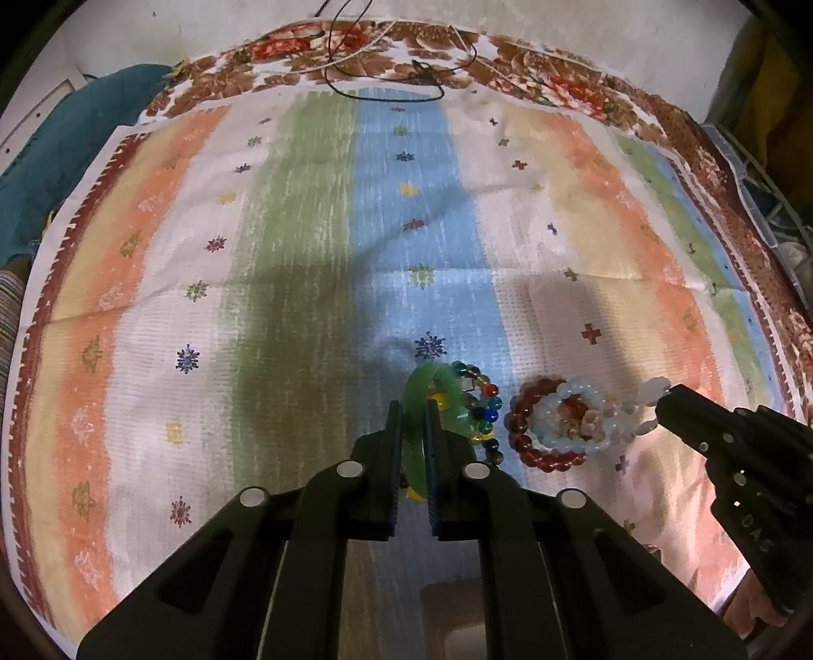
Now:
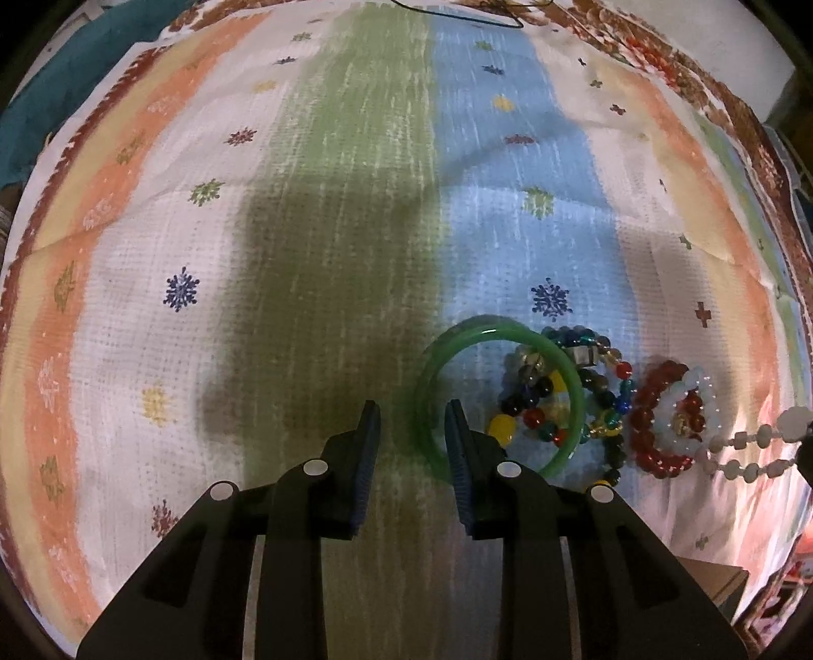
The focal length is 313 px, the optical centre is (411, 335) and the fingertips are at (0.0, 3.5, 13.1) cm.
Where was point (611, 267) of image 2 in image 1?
[485, 314]
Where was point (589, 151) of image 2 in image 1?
[475, 219]
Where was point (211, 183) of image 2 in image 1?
[199, 284]
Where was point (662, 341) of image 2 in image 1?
[540, 363]
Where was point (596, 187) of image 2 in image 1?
[477, 250]
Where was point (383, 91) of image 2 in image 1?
[313, 196]
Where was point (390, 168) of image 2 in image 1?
[317, 265]
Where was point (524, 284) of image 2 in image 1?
[410, 338]
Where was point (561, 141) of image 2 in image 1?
[449, 216]
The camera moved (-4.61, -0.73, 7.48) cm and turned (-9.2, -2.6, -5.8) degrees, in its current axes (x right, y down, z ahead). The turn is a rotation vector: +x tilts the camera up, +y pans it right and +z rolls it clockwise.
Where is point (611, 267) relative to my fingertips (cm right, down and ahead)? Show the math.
Same point in image 1: (485, 314)
Lens distortion: too large to triangulate
Depth by eye ≈ 15.2 cm
Right of the camera ≈ 11.5 cm
Down from the camera ≈ -3.9 cm
From the fingertips = (right, down, depth) - fingertips = (11.5, -3.9, 15.2) - (0.0, 3.5, 13.1) = (11.5, -7.4, 2.1) cm
Is that point where the fingertips would close? no
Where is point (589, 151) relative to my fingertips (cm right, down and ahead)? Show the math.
Same point in image 1: (475, 219)
Lens distortion: too large to triangulate
Depth by eye ≈ 17.6 cm
Right of the camera ≈ 13.3 cm
Down from the camera ≈ -13.8 cm
From the fingertips = (right, down, depth) - fingertips = (13.3, -13.8, 17.6) - (0.0, 3.5, 13.1) = (13.3, -17.3, 4.5) cm
Is that point where the fingertips would close? no
